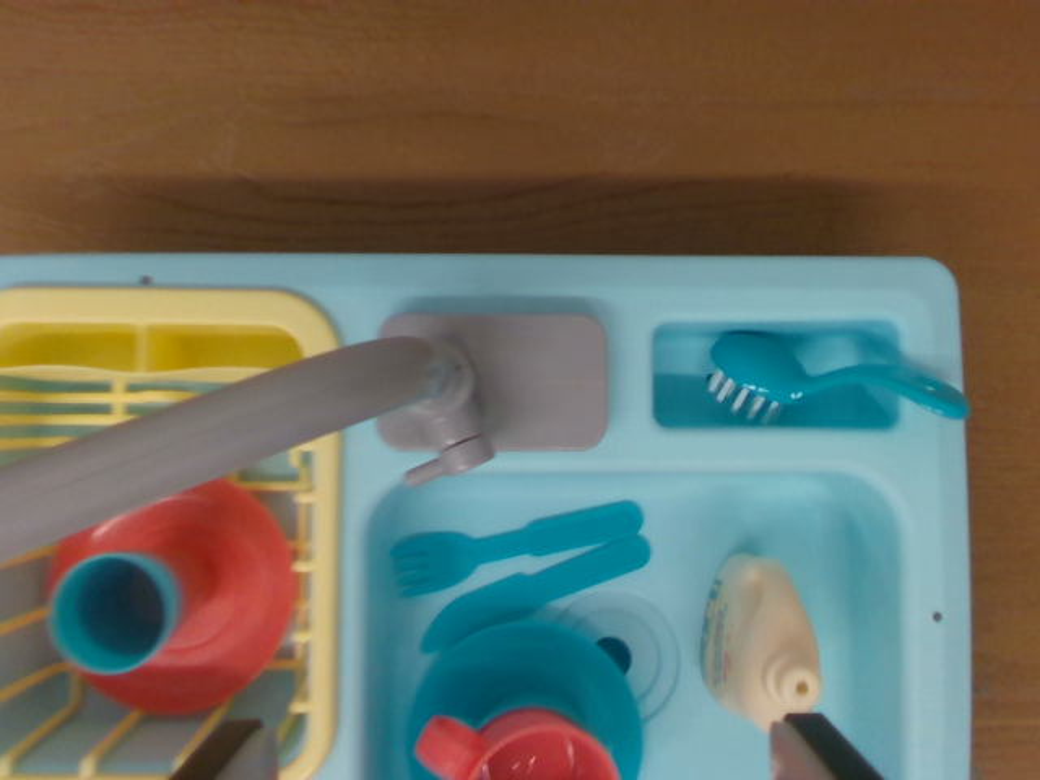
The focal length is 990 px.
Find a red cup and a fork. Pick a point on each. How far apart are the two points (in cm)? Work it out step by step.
Red cup: pixel (528, 743), depth ~ 38.7 cm
Fork: pixel (434, 561), depth ~ 42.3 cm
Difference across the image ~ 7.6 cm
Depth difference = 42.3 - 38.7 = 3.6 cm
Distance = sqrt(difference across the image**2 + depth difference**2) = sqrt(7.6**2 + 3.6**2) = 8.4 cm
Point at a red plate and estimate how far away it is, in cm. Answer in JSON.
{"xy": [212, 527], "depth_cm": 40.6}
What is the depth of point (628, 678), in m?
0.43
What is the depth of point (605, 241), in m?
0.47
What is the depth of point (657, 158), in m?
0.47
